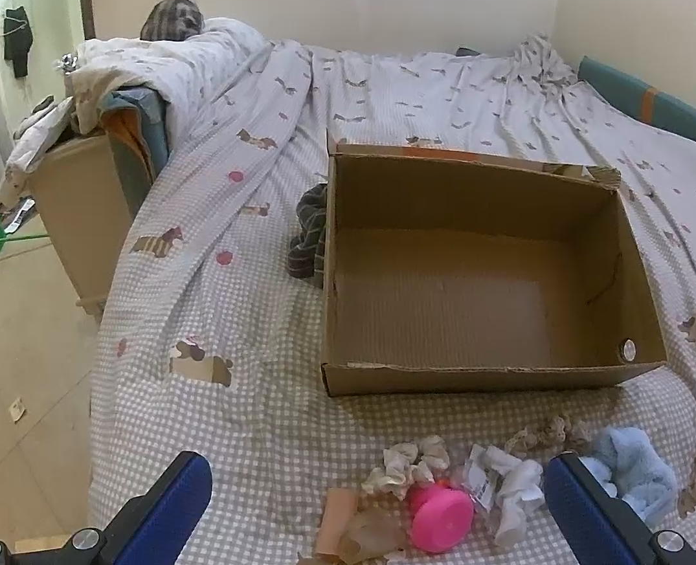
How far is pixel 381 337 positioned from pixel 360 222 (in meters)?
0.122

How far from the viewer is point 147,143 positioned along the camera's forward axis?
20.70 inches

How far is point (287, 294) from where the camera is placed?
408 millimetres

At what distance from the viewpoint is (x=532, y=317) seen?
367 millimetres

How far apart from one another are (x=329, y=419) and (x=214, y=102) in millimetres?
688

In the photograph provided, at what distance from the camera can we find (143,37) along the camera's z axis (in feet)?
2.954

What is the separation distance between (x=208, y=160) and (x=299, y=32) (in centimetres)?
126.3

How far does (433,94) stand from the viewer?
107.9 centimetres

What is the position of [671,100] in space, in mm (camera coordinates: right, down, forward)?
(1054, -672, 911)

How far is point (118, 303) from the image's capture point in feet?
1.419

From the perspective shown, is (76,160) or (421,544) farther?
(76,160)

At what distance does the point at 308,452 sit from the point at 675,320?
1.458 ft

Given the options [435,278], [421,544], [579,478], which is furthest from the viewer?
[435,278]

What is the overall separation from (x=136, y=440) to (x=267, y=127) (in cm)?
60.1

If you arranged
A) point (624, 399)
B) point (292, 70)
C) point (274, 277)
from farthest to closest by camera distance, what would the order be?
1. point (292, 70)
2. point (274, 277)
3. point (624, 399)

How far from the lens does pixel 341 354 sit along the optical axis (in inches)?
13.68

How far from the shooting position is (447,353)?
13.60 inches

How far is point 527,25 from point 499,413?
1934 millimetres

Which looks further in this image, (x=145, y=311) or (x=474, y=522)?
(x=145, y=311)

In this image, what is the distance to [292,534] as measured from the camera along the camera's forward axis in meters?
0.231

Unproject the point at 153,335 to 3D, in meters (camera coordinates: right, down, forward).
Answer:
(-0.196, 0.047, 0.363)

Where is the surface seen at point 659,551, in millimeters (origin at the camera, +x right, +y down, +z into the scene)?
(62, 51, 47)

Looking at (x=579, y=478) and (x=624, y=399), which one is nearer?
(x=579, y=478)
